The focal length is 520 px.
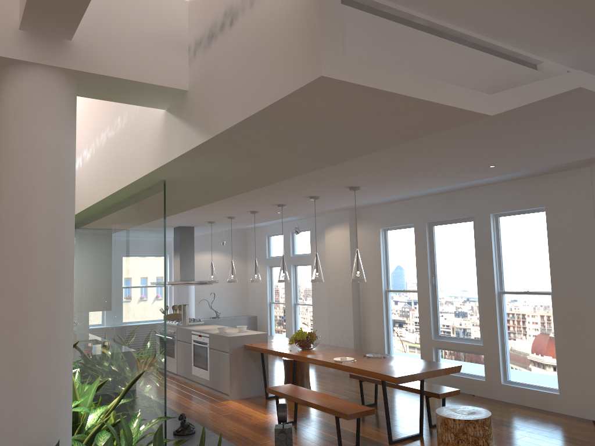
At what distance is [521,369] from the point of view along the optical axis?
626 centimetres

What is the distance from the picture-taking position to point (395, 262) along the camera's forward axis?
8.16 m

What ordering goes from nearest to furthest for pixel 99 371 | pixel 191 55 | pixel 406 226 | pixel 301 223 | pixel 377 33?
pixel 377 33 < pixel 191 55 < pixel 99 371 < pixel 406 226 < pixel 301 223

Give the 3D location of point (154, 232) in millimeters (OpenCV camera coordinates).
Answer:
(-950, 64, 3432)

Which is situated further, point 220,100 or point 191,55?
point 191,55

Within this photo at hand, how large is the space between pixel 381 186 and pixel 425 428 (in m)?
2.56

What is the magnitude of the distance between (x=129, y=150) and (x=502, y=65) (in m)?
2.36

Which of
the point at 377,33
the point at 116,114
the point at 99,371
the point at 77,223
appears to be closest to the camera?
the point at 377,33

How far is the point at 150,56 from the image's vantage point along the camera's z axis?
8.24 ft

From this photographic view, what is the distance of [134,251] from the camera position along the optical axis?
380 centimetres

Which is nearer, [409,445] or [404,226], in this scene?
[409,445]

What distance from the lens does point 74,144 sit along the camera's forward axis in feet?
7.82

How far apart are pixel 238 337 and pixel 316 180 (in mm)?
2972

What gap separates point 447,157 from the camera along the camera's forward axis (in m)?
4.11

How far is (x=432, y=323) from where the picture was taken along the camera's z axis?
24.2 ft

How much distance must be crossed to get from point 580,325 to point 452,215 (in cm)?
215

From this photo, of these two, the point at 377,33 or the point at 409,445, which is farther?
the point at 409,445

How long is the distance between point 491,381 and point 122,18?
19.7ft

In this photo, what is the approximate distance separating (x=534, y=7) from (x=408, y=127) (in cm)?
70

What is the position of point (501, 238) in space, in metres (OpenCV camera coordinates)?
(2.61, 0.20, 6.59)

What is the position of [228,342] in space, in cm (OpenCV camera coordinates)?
(-93, 160, 689)

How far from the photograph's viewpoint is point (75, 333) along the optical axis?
217 inches

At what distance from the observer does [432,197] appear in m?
7.42
